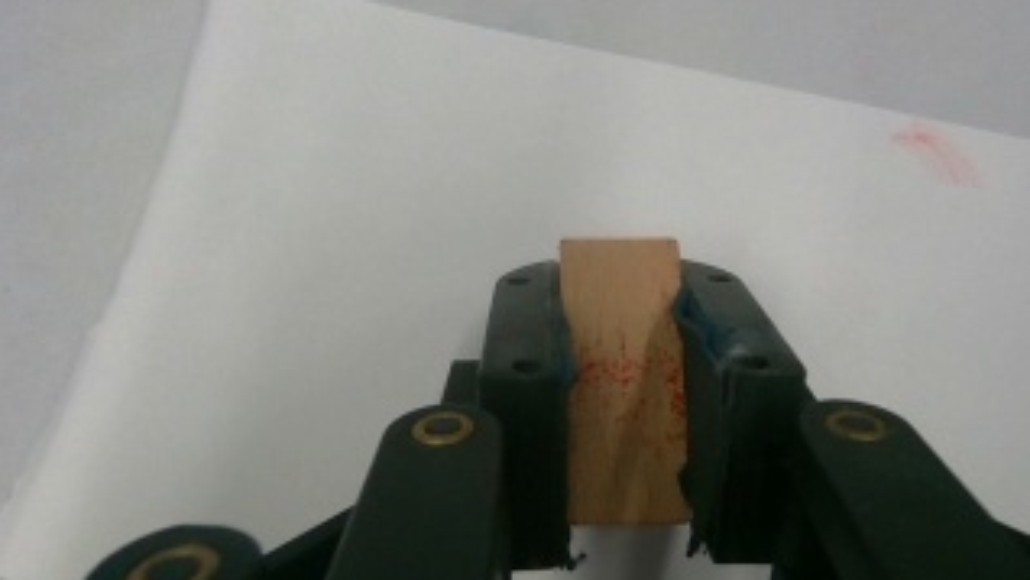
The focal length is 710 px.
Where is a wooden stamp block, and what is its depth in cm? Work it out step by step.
Pixel: (623, 380)
Edge pixels: (620, 242), (628, 524)
Size in pixels = √((628 − 620)² + (524 − 242)²) = 282 px
Physical size ≈ 3.9 cm
Distance from the camera = focal length × physical size / size in pixels = 710 × 3.9 / 282 = 9.8 cm
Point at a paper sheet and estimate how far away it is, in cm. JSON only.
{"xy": [377, 225], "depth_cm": 11.3}
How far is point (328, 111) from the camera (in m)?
0.115
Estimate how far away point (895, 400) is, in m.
0.109
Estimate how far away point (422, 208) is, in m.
0.113
